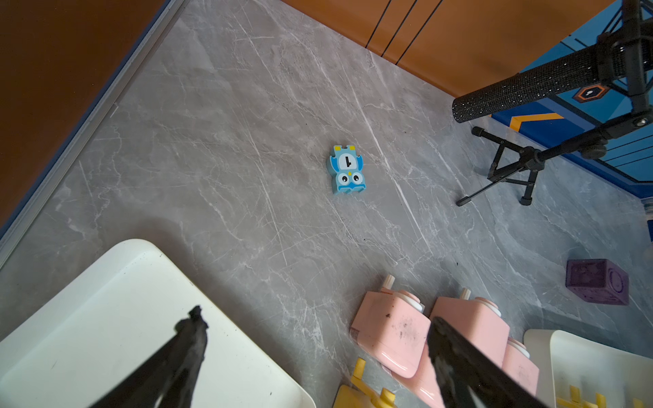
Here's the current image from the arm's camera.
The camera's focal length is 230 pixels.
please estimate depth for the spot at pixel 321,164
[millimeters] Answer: Around 355 millimeters.
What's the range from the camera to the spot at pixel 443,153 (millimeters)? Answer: About 433 millimeters.
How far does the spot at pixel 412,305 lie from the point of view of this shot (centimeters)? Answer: Estimated at 26.1 centimeters.
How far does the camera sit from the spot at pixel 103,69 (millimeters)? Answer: I'd estimate 328 millimeters.
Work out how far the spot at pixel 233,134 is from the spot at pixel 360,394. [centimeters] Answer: About 35.5 centimeters, straight-line.
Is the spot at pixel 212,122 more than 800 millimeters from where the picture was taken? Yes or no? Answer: no
